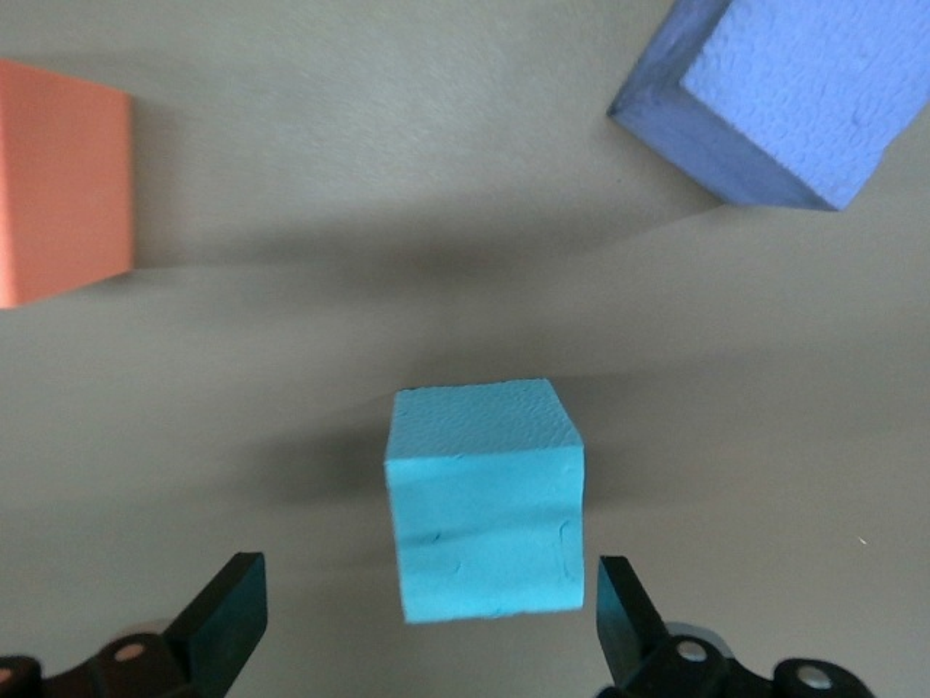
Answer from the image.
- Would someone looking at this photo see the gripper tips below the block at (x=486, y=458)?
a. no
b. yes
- b
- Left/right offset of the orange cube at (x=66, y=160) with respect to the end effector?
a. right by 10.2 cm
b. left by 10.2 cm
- b
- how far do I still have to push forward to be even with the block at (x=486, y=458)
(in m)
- 0.005 m.
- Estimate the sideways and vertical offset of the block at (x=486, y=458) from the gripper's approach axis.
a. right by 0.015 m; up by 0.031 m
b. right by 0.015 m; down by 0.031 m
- a
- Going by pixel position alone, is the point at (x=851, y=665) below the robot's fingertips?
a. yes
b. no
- a
